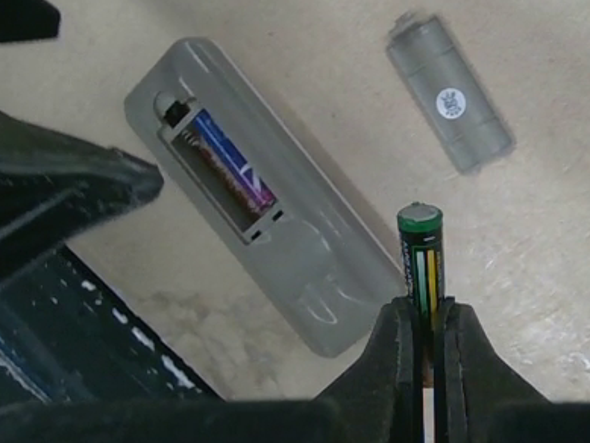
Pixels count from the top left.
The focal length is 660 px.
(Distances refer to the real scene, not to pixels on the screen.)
Measure how far the spot at x=564, y=155 and the spot at x=586, y=329 are from each other.
6.6 cm
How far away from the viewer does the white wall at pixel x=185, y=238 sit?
not in view
What's the as-the-crow-flies distance from the spot at x=49, y=272 to the spot at x=116, y=329?
4.1 cm
